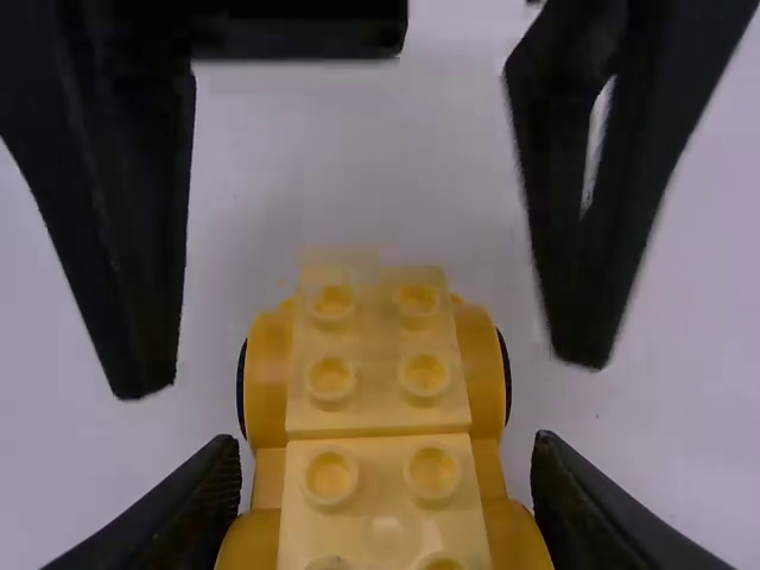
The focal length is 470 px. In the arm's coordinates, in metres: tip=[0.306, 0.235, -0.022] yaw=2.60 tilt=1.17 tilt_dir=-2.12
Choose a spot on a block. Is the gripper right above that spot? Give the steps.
Block: pixel (381, 504)
Going straight down, the gripper lands at: (384, 461)
Gap right in the picture ≈ -0.002 m
Gap up in the picture ≈ -0.015 m
Picture right, in the arm's axes = (cos(yaw), sin(yaw)) = (cos(2.60), sin(2.60)) = (-0.857, 0.516)
Picture up, in the arm's axes = (-sin(yaw), cos(yaw)) = (-0.516, -0.857)
Move = gap right × picture right + gap up × picture up = -0.002 × (-0.857, 0.516) + (-0.015) × (-0.516, -0.857) = (0.009, 0.012) m
New position = tip + move = (0.306, 0.235) + (0.009, 0.012) = (0.315, 0.247) m
Distance to move = √(0.009² + 0.012²) = 0.015 m
Lined up (within 0.02 m)? 0.015 < 0.02, so yes
